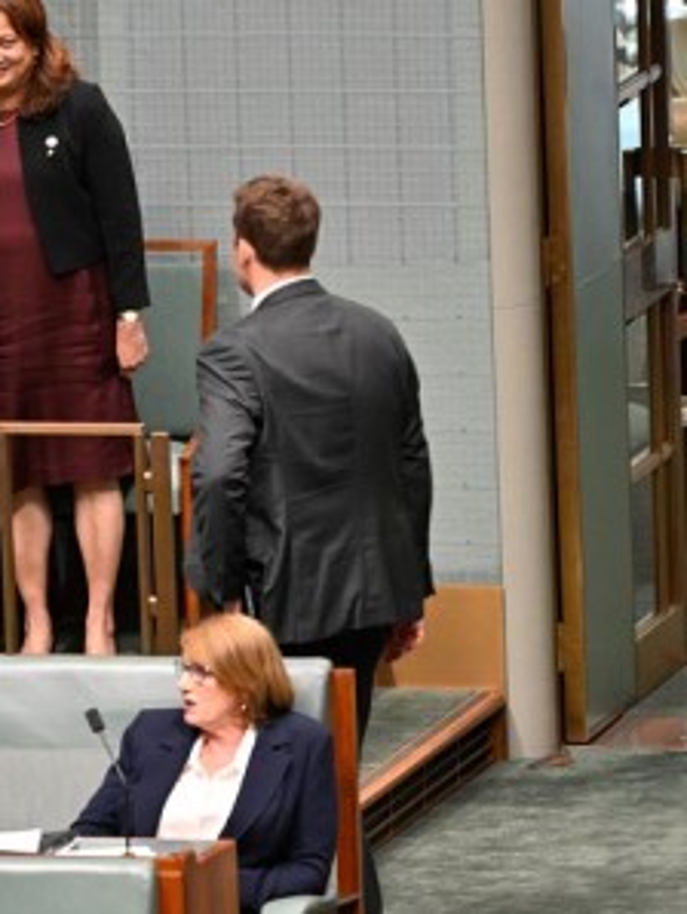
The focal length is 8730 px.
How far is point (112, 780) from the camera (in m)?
14.27
